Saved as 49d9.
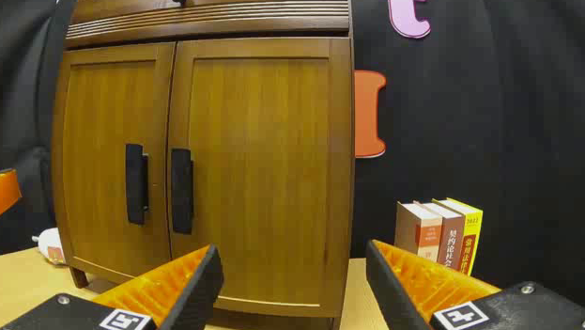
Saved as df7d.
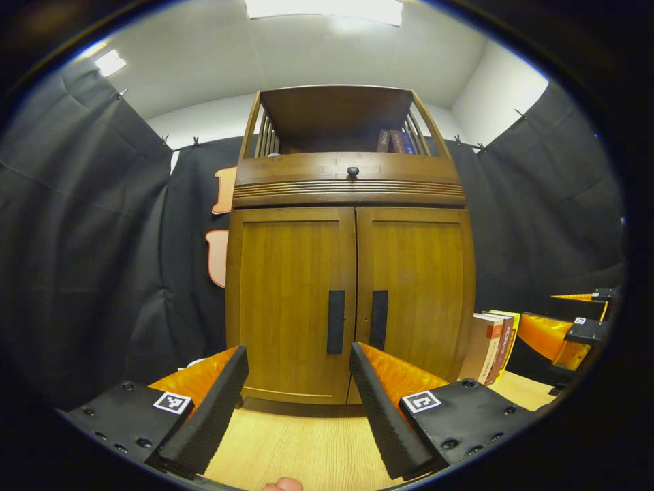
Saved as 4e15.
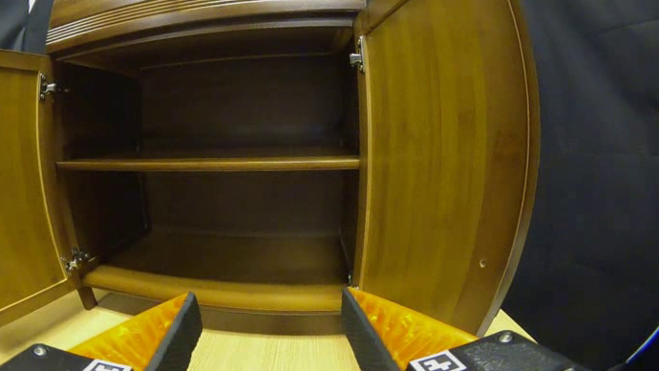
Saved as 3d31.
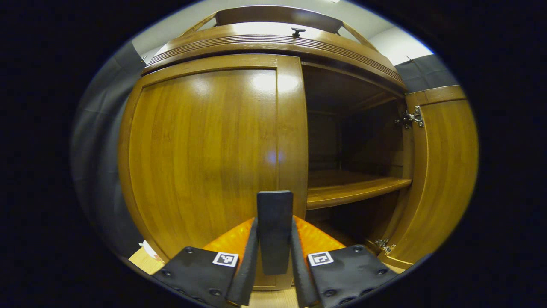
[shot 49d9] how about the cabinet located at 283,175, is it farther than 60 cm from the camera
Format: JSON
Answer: {"answer": false}
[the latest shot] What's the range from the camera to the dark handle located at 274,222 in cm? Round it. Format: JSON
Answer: {"answer_cm": 10}
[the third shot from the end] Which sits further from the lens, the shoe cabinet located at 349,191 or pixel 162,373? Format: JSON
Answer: {"answer": "pixel 162,373"}
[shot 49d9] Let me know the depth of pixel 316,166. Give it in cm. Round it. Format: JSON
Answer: {"answer_cm": 41}
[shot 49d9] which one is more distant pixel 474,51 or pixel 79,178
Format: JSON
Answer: {"answer": "pixel 474,51"}
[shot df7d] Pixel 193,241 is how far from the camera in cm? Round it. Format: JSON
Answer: {"answer_cm": 100}
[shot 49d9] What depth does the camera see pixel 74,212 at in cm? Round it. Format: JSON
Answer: {"answer_cm": 47}
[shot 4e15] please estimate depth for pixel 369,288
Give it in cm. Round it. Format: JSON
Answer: {"answer_cm": 40}
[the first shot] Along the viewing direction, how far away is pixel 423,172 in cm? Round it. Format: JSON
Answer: {"answer_cm": 92}
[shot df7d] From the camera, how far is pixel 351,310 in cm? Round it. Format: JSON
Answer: {"answer_cm": 43}
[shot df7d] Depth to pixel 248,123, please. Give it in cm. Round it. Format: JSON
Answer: {"answer_cm": 58}
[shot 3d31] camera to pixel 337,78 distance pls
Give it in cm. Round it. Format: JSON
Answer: {"answer_cm": 19}
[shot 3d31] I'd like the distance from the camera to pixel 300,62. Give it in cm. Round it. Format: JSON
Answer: {"answer_cm": 15}
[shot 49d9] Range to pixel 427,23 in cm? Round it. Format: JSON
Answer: {"answer_cm": 88}
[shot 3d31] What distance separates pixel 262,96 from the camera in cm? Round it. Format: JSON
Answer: {"answer_cm": 15}
